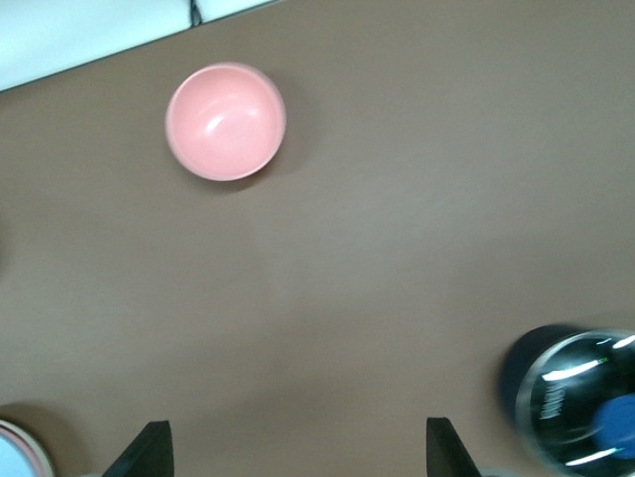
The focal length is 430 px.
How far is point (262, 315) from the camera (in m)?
0.562
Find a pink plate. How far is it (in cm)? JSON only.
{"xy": [225, 122], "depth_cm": 54.5}
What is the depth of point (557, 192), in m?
0.547
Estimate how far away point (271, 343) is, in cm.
56.2
